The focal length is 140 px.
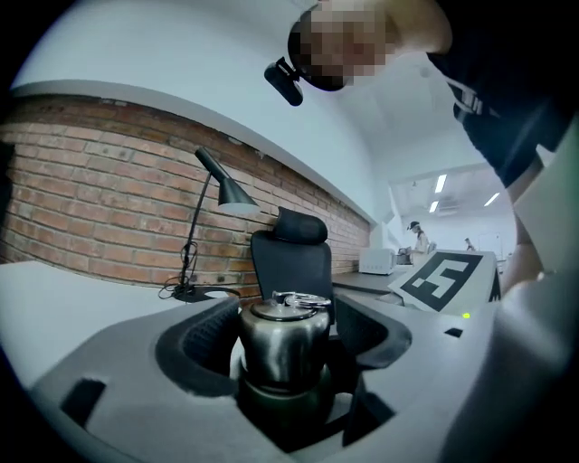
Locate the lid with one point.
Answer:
(270, 311)

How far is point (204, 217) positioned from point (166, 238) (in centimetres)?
16.1

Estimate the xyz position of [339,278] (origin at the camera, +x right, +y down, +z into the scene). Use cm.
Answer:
(37.5, 35.8, 97.8)

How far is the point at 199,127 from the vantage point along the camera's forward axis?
0.47 metres

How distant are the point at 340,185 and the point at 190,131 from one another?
1020mm

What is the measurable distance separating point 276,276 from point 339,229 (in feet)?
2.86

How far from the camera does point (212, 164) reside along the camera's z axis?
403 millimetres

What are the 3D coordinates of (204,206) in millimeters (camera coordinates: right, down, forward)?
(-347, -101, 494)

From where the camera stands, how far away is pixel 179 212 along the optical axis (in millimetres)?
424

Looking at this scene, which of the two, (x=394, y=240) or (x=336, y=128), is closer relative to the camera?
(x=336, y=128)

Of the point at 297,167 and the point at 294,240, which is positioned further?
the point at 297,167

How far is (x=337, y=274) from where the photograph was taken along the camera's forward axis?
112.0 cm

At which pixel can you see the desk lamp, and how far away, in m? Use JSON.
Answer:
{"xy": [223, 195], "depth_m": 0.406}

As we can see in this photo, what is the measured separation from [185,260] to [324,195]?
1.03 metres

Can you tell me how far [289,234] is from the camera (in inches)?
24.99

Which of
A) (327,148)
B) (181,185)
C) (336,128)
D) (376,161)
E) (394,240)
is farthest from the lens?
(394,240)

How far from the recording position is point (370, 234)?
185.8 centimetres

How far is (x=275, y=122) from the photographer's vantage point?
602 millimetres

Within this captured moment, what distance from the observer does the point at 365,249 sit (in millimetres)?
1270
